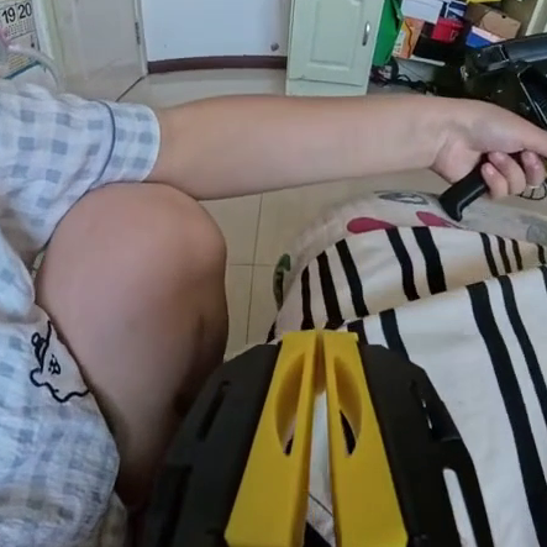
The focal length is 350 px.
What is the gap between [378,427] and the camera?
0.074m

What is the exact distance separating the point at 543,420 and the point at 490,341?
54 millimetres

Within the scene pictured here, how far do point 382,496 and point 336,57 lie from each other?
6.774 feet

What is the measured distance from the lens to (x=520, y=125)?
22.3 centimetres

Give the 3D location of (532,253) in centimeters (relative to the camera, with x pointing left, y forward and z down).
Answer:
(-21.8, 24.7, -2.6)

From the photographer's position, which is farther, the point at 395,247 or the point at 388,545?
the point at 395,247

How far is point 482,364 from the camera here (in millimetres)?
163

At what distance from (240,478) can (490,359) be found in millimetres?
162

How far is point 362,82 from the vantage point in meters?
1.782

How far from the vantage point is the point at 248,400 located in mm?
86

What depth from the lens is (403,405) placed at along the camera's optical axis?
79 mm

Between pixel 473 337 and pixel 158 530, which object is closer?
pixel 158 530

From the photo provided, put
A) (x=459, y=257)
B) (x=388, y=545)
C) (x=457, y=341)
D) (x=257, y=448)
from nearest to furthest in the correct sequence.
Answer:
(x=388, y=545) → (x=257, y=448) → (x=457, y=341) → (x=459, y=257)

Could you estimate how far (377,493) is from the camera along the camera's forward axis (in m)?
0.058

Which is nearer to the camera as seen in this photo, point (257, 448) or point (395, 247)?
point (257, 448)

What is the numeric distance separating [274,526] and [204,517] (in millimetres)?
14

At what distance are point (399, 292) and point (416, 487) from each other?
0.587 feet

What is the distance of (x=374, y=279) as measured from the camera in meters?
0.234

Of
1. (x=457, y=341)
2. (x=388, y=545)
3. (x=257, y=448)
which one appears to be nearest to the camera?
(x=388, y=545)

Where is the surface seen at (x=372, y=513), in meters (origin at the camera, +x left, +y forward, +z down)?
(-0.018, 0.054, 0.045)

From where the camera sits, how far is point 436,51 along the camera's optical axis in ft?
5.949

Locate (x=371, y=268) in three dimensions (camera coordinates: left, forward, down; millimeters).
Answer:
(-69, 241, -5)

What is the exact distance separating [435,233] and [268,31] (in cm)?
239.8
